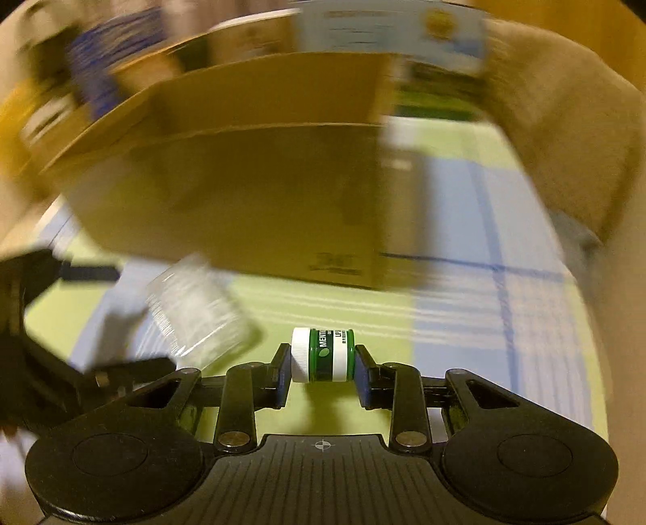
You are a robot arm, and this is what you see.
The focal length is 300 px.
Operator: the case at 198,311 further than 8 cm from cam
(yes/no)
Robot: yes
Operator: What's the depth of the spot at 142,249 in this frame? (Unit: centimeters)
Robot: 25.0
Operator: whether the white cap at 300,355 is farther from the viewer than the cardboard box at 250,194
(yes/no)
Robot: no
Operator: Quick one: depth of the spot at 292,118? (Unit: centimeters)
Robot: 33.2
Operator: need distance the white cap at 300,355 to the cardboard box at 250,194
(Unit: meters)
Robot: 0.098
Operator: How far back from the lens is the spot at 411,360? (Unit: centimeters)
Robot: 18.8
